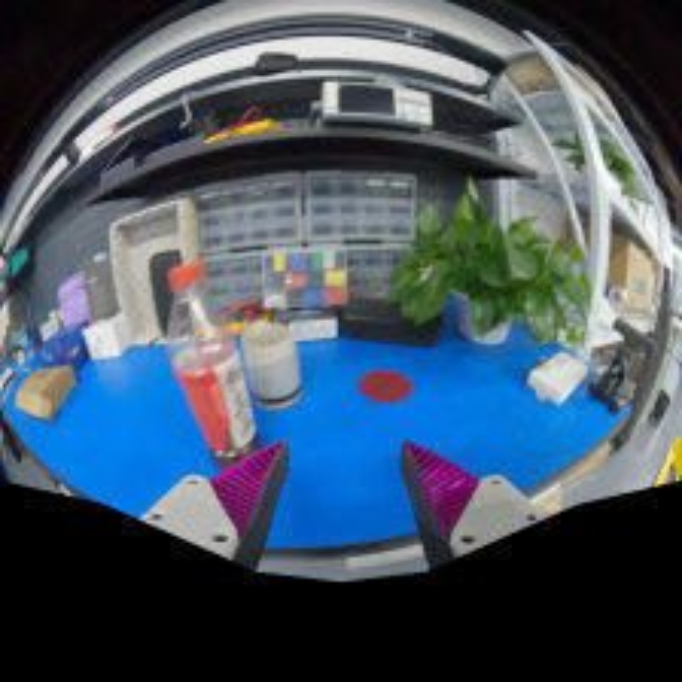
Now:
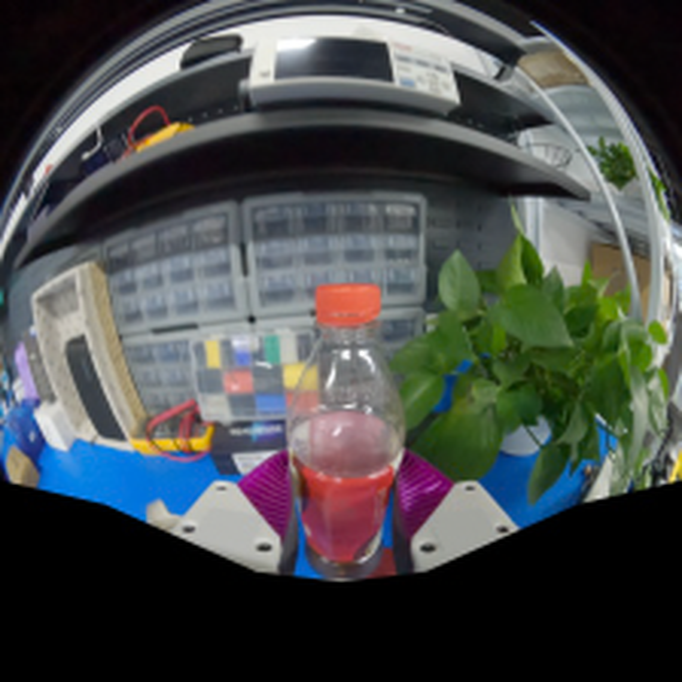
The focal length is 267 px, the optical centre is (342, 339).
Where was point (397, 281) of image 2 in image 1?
[397, 226]
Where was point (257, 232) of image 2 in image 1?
[313, 191]
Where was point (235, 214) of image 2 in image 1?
[300, 179]
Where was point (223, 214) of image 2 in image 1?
[292, 178]
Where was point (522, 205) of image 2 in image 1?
[496, 186]
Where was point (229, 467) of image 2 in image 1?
hidden
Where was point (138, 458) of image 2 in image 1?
hidden
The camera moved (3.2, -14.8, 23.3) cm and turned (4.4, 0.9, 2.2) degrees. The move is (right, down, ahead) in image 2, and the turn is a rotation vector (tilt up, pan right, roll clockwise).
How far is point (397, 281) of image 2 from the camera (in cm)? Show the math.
Same point in image 1: (397, 226)
Lens distortion: too large to triangulate
Estimated depth ≈ 41.0 cm
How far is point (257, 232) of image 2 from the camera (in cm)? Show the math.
Same point in image 1: (313, 191)
Lens distortion: too large to triangulate
Estimated depth ≈ 35.0 cm
